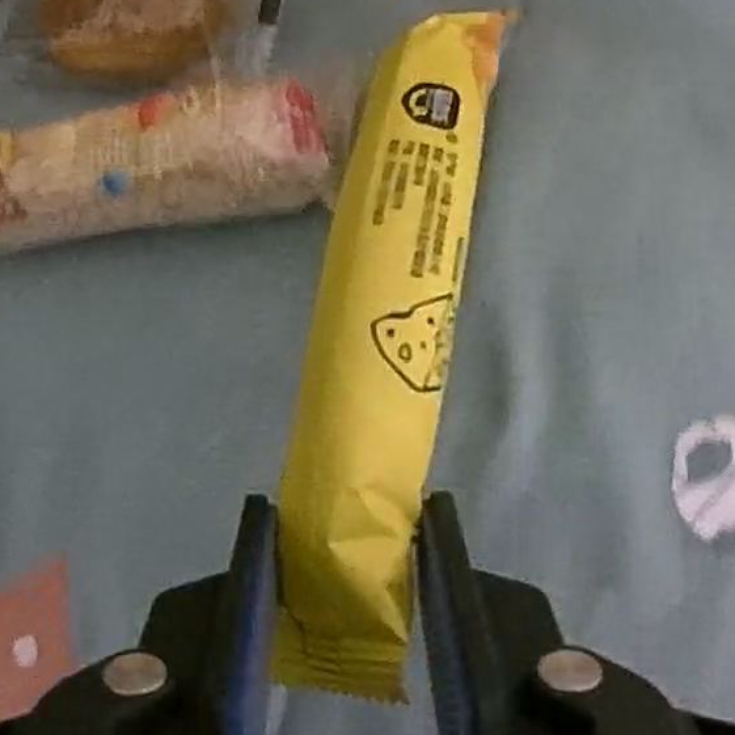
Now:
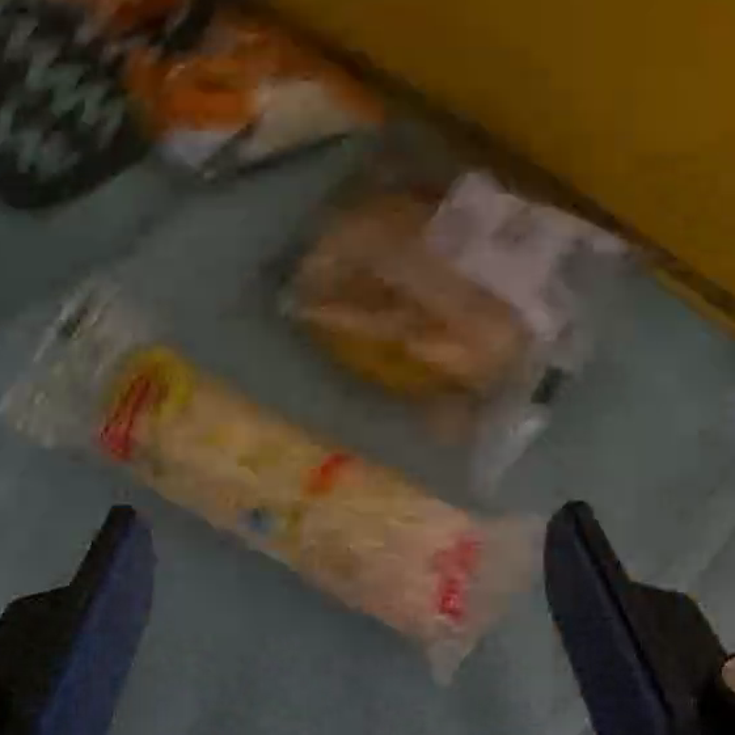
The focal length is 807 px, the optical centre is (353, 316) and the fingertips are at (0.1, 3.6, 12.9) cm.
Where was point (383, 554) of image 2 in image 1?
[226, 136]
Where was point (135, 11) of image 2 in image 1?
out of view
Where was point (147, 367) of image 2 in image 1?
out of view
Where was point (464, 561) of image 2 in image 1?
[298, 100]
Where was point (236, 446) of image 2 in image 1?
[65, 143]
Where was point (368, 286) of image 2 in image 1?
out of view
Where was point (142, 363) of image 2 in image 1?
out of view
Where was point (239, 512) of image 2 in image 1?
[93, 189]
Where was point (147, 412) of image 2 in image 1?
out of view
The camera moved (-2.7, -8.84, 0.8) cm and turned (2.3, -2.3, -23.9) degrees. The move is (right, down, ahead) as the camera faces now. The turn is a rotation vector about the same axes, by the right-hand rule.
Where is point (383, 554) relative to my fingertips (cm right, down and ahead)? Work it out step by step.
Match in image 1: (226, 136)
Lens distortion: small
With the camera's turn undone = (226, 136) rotated by (-2.3, 2.3, 23.9) degrees = (335, 141)
Parallax in y = 141 - 554 = -413 px
Pixels from centre = 141 - 316 = -175 px
Depth = (focal length * move down - pixels from centre * move ahead) / parallax = (807 * (-8.84) - (-175) * 0.8) / (-413) = (-7133.88 - (-140)) / (-413) = -6993.88 / (-413) = 16.9 cm
Right of the camera: about 0.6 cm
Down from the camera: about 5.2 cm
Offset = (right, down, depth) - fingertips = (0.6, 5.2, 16.9) - (0.1, 3.6, 12.9) = (0.5, 1.6, 4.0) cm
Between the fingers? no
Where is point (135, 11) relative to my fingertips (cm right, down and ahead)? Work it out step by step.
Match in image 1: out of view, so can't triangulate
Estimated depth: about 25.1 cm
Right of the camera: about -7.3 cm
Down from the camera: about -10.3 cm
Offset = (right, down, depth) - fingertips = (-7.3, -10.3, 25.1) - (0.1, 3.6, 12.9) = (-7.4, -13.9, 12.2) cm
Between the fingers? no
